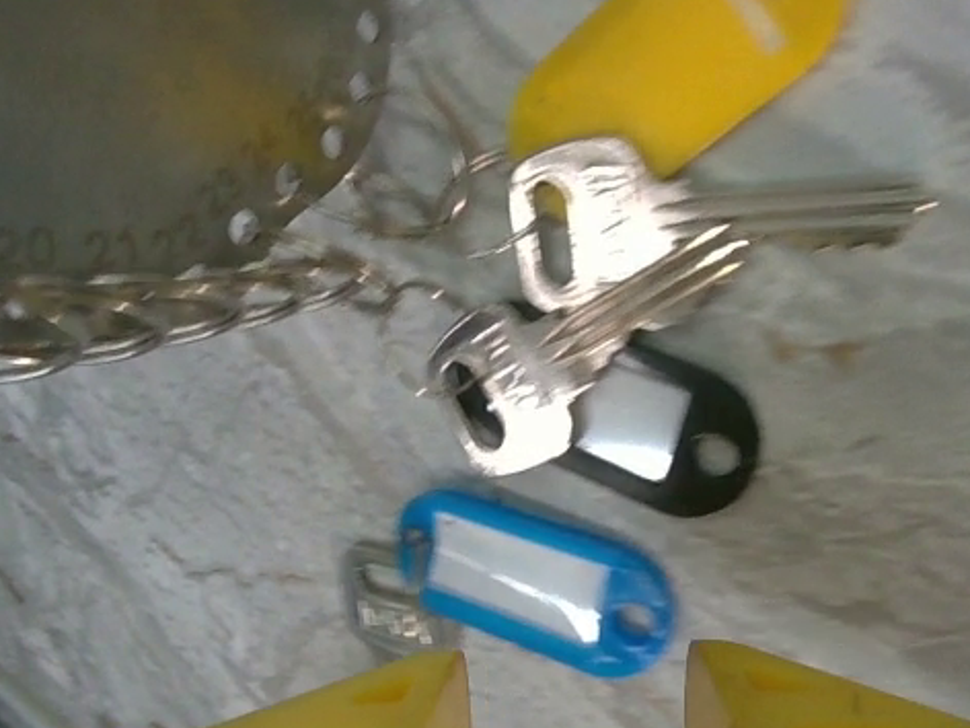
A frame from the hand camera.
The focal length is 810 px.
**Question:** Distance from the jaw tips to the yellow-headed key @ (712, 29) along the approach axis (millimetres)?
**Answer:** 34 mm

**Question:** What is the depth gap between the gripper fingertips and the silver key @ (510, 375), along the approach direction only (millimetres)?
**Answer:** 40 mm

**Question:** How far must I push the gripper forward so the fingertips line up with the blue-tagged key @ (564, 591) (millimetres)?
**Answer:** 29 mm

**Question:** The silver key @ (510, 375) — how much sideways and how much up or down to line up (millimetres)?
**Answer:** left: 10 mm, then up: 21 mm

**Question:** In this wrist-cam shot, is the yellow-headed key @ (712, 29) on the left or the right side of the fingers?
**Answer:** right

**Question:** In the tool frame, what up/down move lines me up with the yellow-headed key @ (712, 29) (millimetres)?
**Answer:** up: 69 mm

